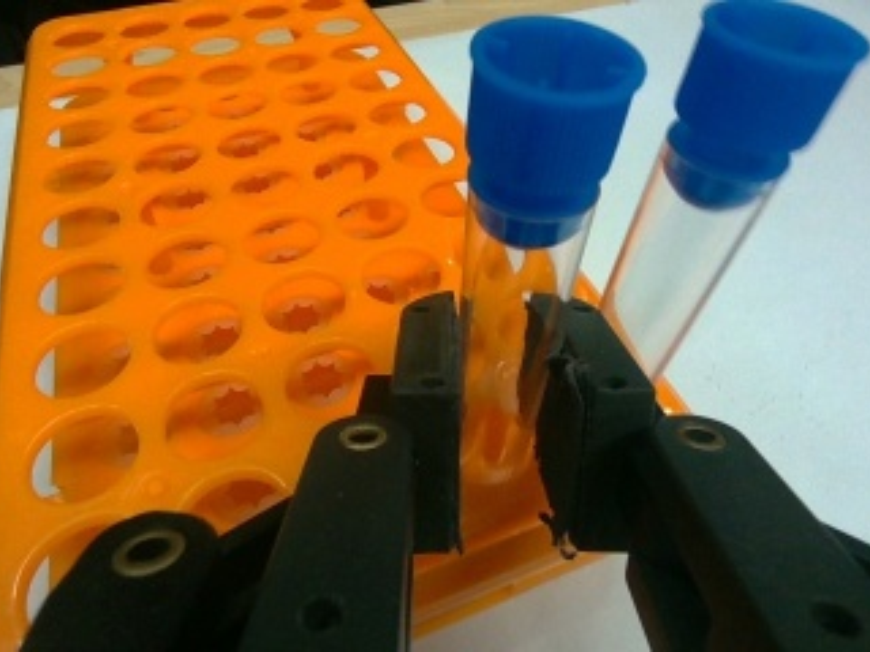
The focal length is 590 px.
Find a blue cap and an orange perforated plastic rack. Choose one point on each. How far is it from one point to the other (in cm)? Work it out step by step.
Blue cap: pixel (558, 71), depth ≈ 5.2 cm
Orange perforated plastic rack: pixel (237, 205), depth ≈ 15.3 cm
Offset across the image ≈ 6.4 cm
Depth offset = 15.3 - 5.2 = 10.1 cm
Straight-line distance = √(offset across the image² + depth offset²) = √(6.4² + 10.1²) = 12.0 cm
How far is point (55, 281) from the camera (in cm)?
13.5
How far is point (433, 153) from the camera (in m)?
0.175
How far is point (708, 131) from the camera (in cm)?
6.5
